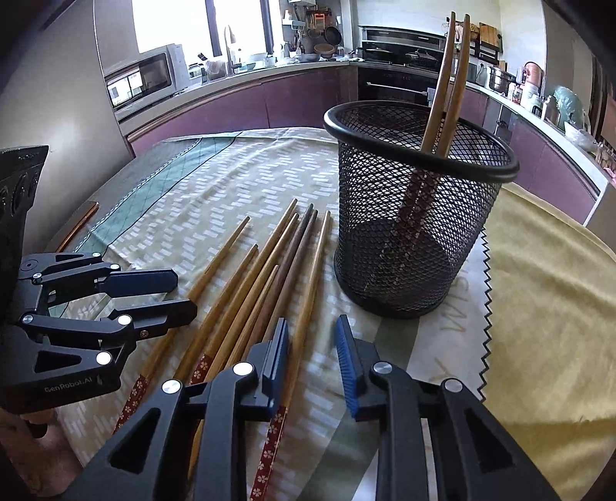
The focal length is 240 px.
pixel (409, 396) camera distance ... 61 millimeters.
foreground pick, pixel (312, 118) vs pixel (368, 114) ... Pixel (368, 114).
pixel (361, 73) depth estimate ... 1593 millimeters.
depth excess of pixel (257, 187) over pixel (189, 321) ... 95 millimeters.
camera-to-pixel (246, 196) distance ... 213 millimeters.
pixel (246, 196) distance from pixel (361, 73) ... 2255 millimeters.
